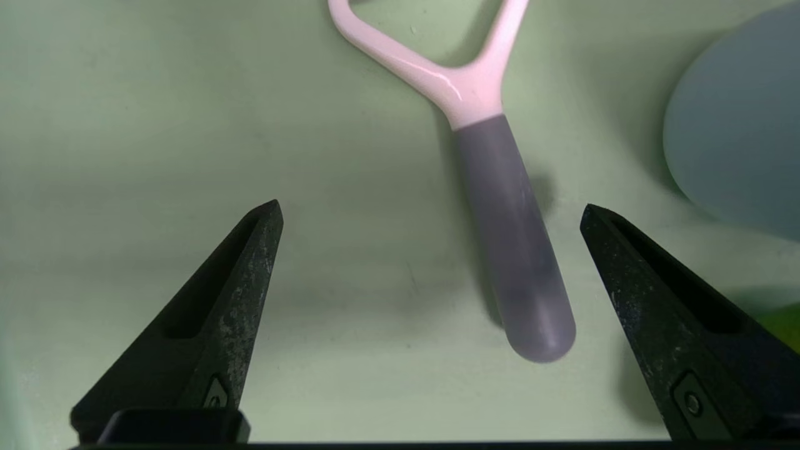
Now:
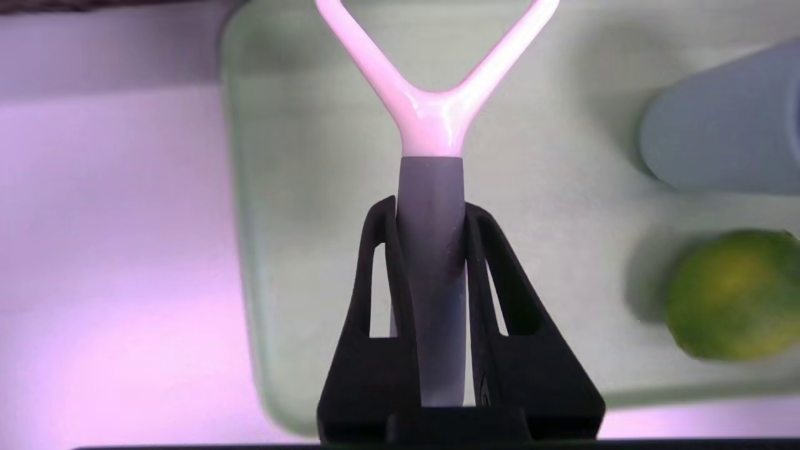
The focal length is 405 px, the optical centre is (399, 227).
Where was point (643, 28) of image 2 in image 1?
out of view
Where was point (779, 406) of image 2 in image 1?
out of view
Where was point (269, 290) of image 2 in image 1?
[25, 375]
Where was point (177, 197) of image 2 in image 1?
out of view
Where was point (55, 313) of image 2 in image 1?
out of view
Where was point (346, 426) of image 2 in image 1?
on the gripper
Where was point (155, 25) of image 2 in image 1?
out of view
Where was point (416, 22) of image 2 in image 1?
out of view
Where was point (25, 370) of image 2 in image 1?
out of view
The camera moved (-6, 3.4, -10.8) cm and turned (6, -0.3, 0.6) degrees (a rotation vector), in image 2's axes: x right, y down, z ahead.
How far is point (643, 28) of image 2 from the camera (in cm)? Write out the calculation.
In image 1: out of view, so can't triangulate
Estimated depth ~ 24.7 cm
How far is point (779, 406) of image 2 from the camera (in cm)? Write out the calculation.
In image 1: out of view, so can't triangulate
Estimated depth ~ 27.6 cm
